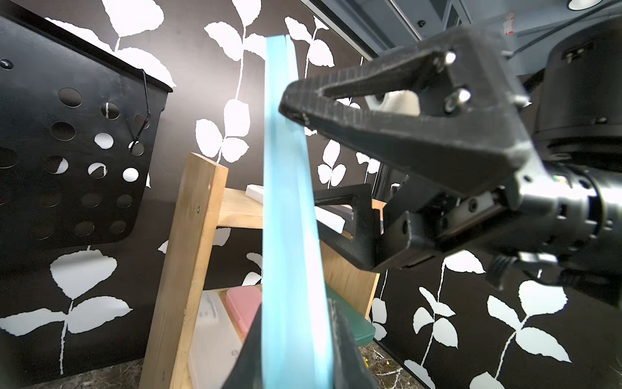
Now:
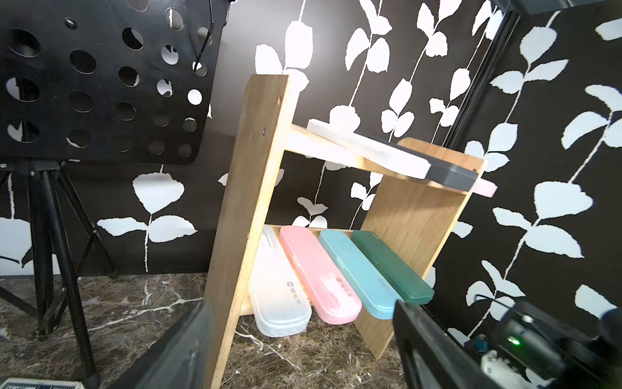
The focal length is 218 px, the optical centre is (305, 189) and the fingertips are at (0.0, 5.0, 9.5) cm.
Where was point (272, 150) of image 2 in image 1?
[205, 228]
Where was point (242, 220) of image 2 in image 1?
[179, 295]
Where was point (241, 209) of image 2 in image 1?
[178, 284]
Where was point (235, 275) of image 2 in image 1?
[172, 356]
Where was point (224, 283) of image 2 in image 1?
[161, 367]
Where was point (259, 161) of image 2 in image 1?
[194, 237]
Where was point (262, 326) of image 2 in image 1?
out of view
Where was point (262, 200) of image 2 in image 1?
[197, 274]
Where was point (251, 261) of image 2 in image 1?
[190, 337]
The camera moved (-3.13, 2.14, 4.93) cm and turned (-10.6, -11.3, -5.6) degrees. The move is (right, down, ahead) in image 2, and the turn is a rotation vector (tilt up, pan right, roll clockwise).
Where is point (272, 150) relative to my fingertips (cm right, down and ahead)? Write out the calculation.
Match in image 1: (205, 228)
Lens distortion: small, but non-square pixels can throw off triangulation
Depth ≈ 21.8 cm
Right of the camera ≈ -3.3 cm
Down from the camera ≈ -3.6 cm
From the fingertips = (right, down, depth) − fingertips = (-3.3, -3.6, 21.8) − (0.0, 5.0, 9.5) = (-3.3, -8.6, 12.3) cm
Between the fingers? no
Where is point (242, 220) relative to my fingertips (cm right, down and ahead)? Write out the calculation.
Match in image 1: (179, 295)
Lens distortion: small, but non-square pixels can throw off triangulation
Depth ≈ 28.1 cm
Right of the camera ≈ -8.2 cm
Down from the camera ≈ 3.8 cm
From the fingertips = (right, down, depth) − fingertips = (-8.2, 3.8, 28.1) − (0.0, 5.0, 9.5) = (-8.2, -1.2, 18.6) cm
Between the fingers? no
